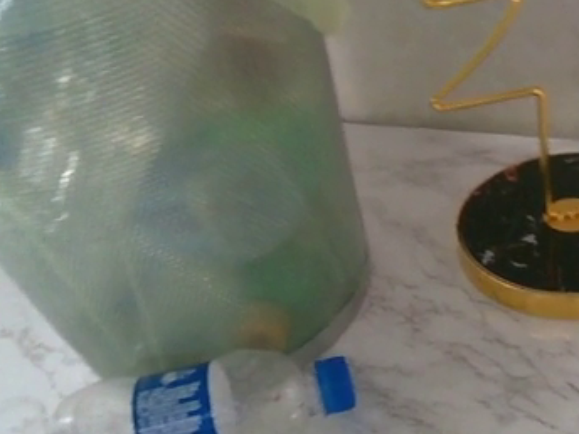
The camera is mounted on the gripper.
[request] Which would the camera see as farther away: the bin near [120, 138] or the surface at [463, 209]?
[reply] the surface at [463, 209]
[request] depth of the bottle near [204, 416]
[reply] 33.5 cm
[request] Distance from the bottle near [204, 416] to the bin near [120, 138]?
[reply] 14.2 cm
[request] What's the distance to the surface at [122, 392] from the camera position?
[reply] 35.3 cm
